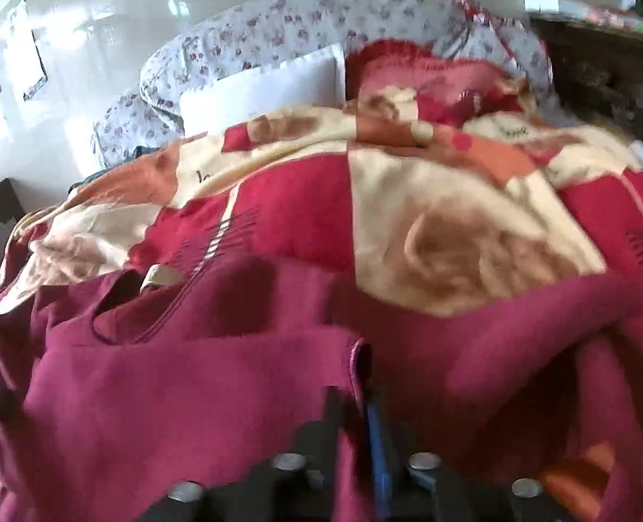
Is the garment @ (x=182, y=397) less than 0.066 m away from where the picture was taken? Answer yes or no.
no
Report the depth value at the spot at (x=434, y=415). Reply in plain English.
Close to 0.121 m.
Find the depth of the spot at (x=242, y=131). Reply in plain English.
0.422 m.
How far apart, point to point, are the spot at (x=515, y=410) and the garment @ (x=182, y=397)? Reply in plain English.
Just about 0.160 m.
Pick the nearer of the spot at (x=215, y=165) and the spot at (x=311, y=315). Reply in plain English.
The spot at (x=311, y=315) is the nearer one.
